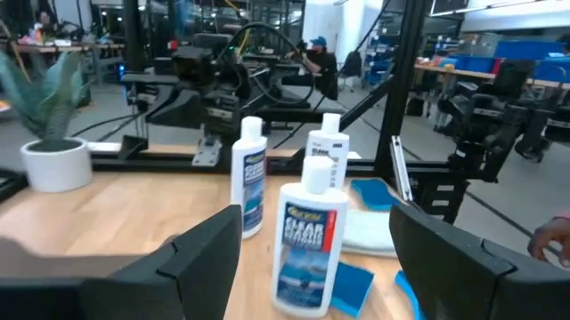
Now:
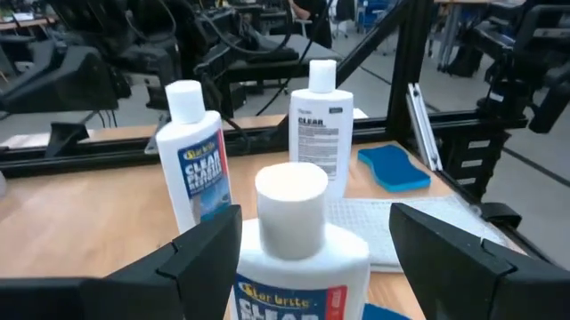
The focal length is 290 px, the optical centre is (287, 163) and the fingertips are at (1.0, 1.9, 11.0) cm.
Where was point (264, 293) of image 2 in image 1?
[300, 212]
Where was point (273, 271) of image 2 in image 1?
[307, 199]
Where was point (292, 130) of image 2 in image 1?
[307, 156]
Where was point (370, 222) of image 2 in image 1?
[355, 224]
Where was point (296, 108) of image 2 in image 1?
[311, 142]
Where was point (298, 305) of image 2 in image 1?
[315, 218]
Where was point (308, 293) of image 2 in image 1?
[320, 212]
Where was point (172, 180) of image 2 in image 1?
[236, 174]
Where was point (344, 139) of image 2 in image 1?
[340, 165]
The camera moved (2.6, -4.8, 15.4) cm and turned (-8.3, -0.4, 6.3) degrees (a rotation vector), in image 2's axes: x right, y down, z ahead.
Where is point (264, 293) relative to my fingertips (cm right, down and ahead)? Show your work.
Match in image 1: (300, 212)
Lens distortion: small
Without the rotation = (300, 212) rotated by (8.3, 0.4, -6.3) degrees = (305, 168)
Shift in y = 168 - 293 = -125 px
Pixels from centre = 168 - 163 = 5 px
Depth = (focal length * move down - pixels from centre * move ahead) / shift = (290 * (-4.8) - 5 * 15.4) / (-125) = (-1392 - 77) / (-125) = -1469 / (-125) = 11.8 cm
Right of the camera = (x - centre x) * depth / focal length = (264 - 287) * 11.8 / 290 = -0.9 cm
Down from the camera = (y - centre y) * depth / focal length = (293 - 163) * 11.8 / 290 = 5.3 cm
Offset = (right, down, depth) - fingertips = (-0.9, 5.3, 11.8) - (1.0, 1.9, 11.0) = (-1.9, 3.4, 0.8) cm
Between the fingers? no
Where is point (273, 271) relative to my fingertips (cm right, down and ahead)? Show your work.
Match in image 1: (307, 199)
Lens distortion: small
Without the rotation = (307, 199) rotated by (8.3, 0.4, -6.3) degrees = (310, 154)
Shift in y = 154 - 271 = -117 px
Pixels from centre = 154 - 163 = -9 px
Depth = (focal length * move down - pixels from centre * move ahead) / shift = (290 * (-4.8) - (-9) * 15.4) / (-117) = (-1392 - (-138.6)) / (-117) = -1253.4 / (-117) = 10.7 cm
Right of the camera = (x - centre x) * depth / focal length = (273 - 287) * 10.7 / 290 = -0.5 cm
Down from the camera = (y - centre y) * depth / focal length = (271 - 163) * 10.7 / 290 = 4.0 cm
Offset = (right, down, depth) - fingertips = (-0.5, 4.0, 10.7) - (1.0, 1.9, 11.0) = (-1.5, 2.1, -0.3) cm
Between the fingers? no
